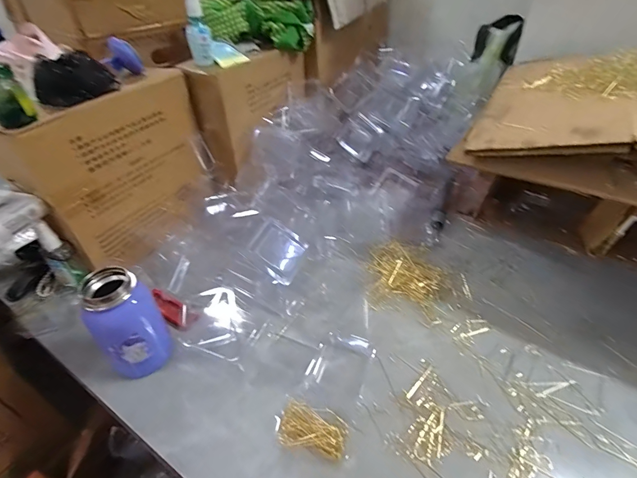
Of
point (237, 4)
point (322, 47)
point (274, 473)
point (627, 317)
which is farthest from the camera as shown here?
point (322, 47)

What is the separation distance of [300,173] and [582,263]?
0.511 metres

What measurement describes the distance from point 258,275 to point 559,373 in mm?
428

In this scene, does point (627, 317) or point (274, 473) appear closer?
point (274, 473)

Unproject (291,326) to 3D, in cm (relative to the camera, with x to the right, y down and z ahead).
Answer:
(-4.0, 12.7, 50.6)

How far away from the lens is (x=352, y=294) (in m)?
0.533

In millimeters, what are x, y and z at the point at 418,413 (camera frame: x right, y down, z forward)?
(115, 200, 406)

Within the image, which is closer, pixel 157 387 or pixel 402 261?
pixel 157 387

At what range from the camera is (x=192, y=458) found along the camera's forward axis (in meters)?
0.381

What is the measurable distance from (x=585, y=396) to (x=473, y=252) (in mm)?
252

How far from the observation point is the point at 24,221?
458mm

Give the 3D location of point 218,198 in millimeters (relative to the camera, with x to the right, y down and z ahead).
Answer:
(-191, -78, 649)

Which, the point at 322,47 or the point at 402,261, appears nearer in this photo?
the point at 402,261

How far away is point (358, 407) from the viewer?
411mm

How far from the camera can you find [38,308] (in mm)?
543

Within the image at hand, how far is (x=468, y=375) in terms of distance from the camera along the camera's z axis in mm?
441

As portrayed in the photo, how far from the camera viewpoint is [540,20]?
71.0 cm

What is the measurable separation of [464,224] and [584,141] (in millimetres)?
274

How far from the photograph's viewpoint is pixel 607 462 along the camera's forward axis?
1.219 feet

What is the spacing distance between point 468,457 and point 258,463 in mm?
221

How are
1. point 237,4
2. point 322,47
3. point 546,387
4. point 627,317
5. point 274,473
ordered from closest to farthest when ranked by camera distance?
point 274,473 → point 546,387 → point 627,317 → point 237,4 → point 322,47

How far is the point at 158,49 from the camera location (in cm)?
74.9

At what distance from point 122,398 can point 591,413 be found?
1.830ft
